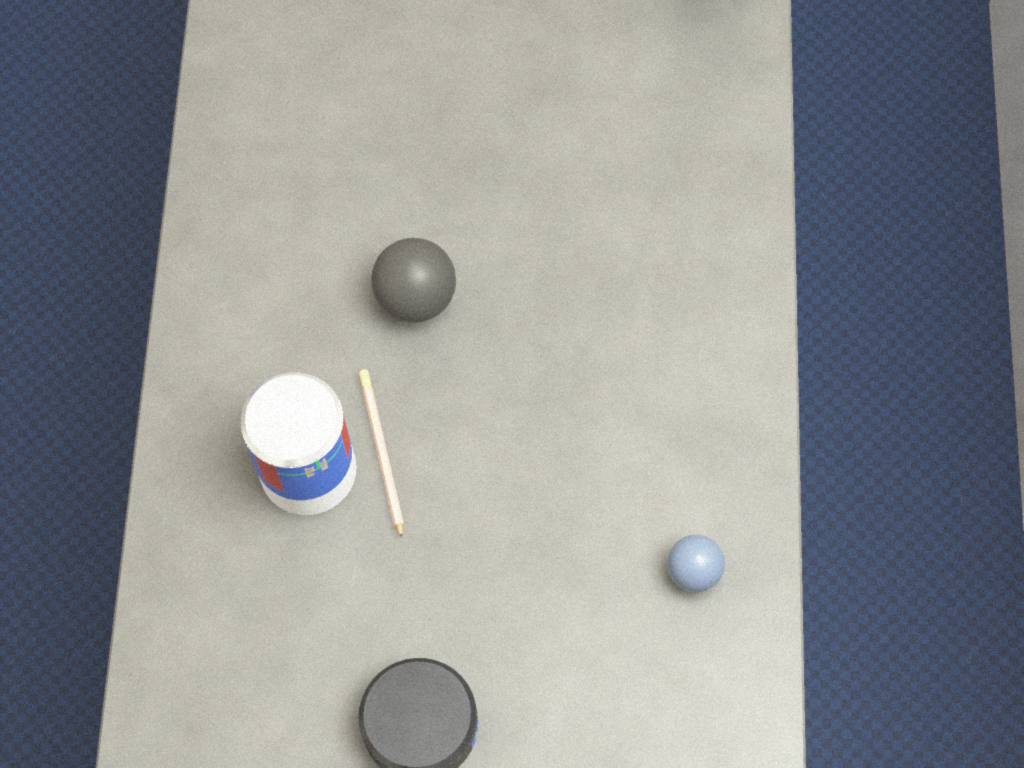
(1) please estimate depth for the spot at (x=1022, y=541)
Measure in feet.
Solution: I'd say 7.1 feet.
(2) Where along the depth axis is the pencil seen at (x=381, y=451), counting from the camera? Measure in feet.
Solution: Close to 5.2 feet.
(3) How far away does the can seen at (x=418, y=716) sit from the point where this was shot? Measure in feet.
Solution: Its depth is about 4.8 feet.
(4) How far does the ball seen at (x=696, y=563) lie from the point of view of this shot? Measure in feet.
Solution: Approximately 4.9 feet.
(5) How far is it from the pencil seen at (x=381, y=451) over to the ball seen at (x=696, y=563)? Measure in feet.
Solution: Close to 0.9 feet.
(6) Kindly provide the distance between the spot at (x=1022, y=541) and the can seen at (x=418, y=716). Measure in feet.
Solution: approx 3.1 feet
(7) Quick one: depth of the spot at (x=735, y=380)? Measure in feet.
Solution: That's 5.2 feet.
